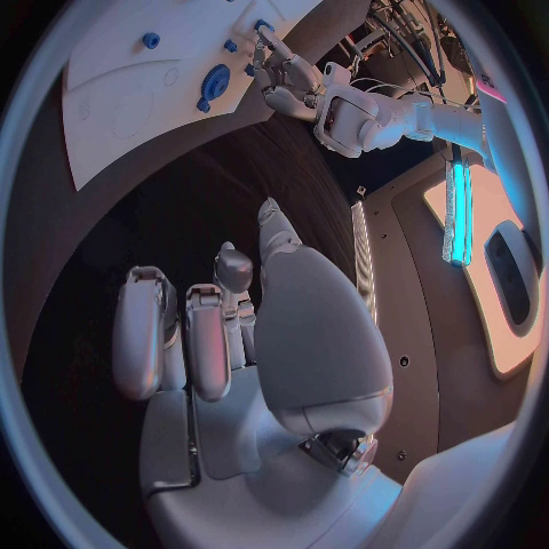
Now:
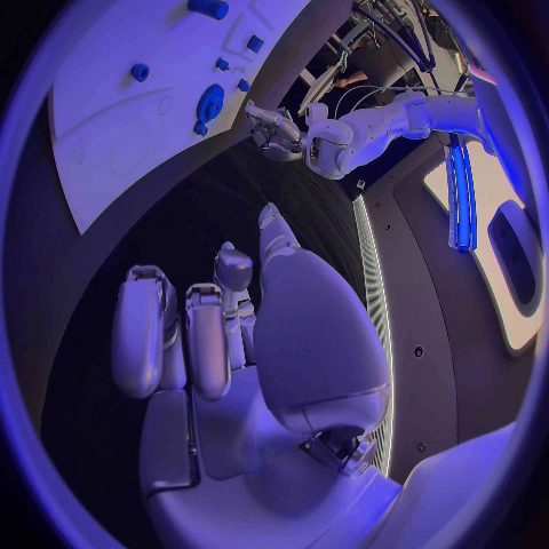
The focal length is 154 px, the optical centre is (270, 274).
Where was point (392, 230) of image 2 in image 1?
[388, 239]
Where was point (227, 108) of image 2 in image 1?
[231, 89]
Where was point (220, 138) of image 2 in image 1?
[222, 120]
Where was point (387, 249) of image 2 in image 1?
[381, 258]
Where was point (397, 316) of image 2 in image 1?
[386, 324]
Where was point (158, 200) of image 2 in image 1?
[156, 171]
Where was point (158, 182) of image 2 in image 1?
[157, 152]
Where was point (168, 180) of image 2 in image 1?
[168, 152]
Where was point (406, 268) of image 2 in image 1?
[399, 278]
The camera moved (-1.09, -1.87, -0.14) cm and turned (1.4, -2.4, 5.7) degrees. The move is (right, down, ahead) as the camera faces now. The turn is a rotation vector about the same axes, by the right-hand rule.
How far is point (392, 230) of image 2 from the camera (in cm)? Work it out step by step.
Same point in image 1: (388, 239)
Lens distortion: too large to triangulate
Depth by eye ≈ 171.9 cm
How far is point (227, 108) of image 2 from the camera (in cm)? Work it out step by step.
Same point in image 1: (231, 89)
Lens distortion: too large to triangulate
Depth by eye ≈ 25.4 cm
